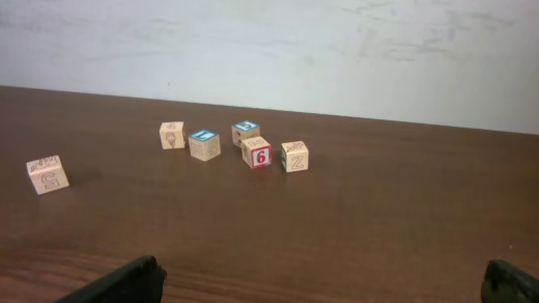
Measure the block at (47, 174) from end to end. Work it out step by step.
Actual span ≈ 3.7 cm
Edges: (43, 159), (52, 190)
Span in pixels = √((52 − 43)² + (190 − 159)²) = 32 px
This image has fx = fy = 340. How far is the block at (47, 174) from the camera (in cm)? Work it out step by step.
Depth = focal length × actual span / span in pixels = 340 × 3.7 / 32 = 39.3 cm
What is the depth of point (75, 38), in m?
0.61
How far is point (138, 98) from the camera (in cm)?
66.0
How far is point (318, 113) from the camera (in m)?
0.64
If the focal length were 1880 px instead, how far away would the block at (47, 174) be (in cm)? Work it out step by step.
Depth = focal length × actual span / span in pixels = 1880 × 3.7 / 32 = 217.4 cm
